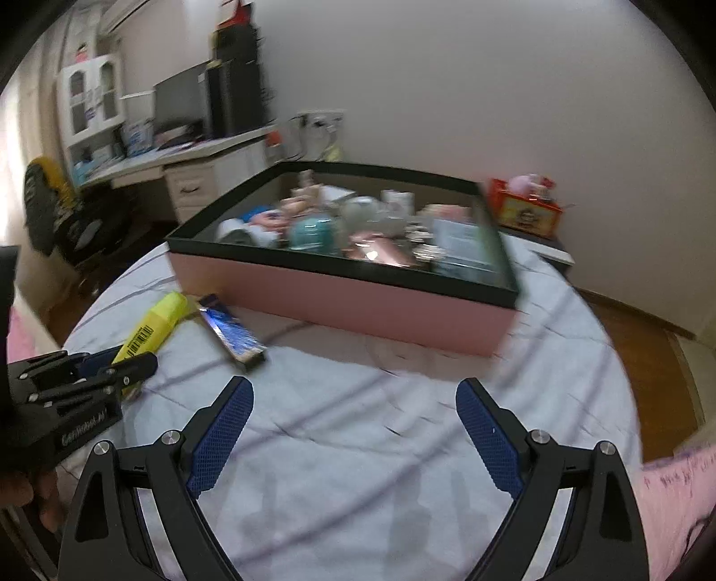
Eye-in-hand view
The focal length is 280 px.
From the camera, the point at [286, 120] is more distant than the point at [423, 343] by 95.3 centimetres.
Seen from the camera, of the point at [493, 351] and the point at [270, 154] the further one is the point at [270, 154].
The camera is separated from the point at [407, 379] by 16.5 centimetres.
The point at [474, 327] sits 16.3 centimetres from the camera.
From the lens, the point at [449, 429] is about 13.8 centimetres away.
